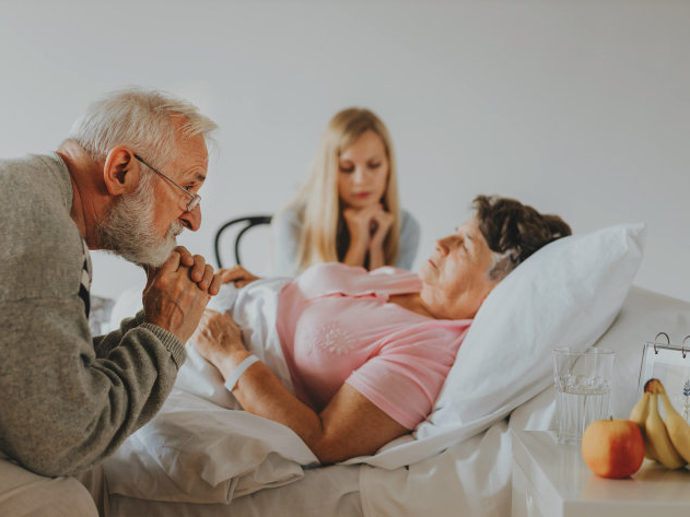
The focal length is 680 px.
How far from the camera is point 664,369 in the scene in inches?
42.9

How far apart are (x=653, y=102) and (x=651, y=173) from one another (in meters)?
0.40

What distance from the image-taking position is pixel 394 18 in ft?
13.3

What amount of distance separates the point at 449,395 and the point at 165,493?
587mm

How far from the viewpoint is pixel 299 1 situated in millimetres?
4103

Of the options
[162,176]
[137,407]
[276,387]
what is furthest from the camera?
[276,387]

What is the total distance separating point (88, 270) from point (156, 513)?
20.0 inches

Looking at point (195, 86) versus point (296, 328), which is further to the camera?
point (195, 86)

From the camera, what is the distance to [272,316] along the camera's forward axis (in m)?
1.69

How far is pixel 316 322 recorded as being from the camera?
5.31 ft

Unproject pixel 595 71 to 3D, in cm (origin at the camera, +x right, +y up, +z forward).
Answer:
(144, 108, 395)

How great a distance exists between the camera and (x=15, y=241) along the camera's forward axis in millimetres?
914

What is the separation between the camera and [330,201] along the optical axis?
9.90 ft

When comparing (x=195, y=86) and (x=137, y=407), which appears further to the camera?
(x=195, y=86)

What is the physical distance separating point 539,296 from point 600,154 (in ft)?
9.36

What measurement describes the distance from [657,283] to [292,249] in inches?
87.3

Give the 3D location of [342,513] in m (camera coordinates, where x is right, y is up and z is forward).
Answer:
(0.00, -0.46, 1.24)

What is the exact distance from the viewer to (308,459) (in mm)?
1323

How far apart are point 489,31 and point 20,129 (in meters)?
2.88

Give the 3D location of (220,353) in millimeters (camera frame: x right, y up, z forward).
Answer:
(-286, -218, 1564)

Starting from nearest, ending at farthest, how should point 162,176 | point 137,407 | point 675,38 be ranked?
point 137,407, point 162,176, point 675,38

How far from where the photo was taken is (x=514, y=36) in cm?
400

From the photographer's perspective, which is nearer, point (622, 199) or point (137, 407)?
point (137, 407)
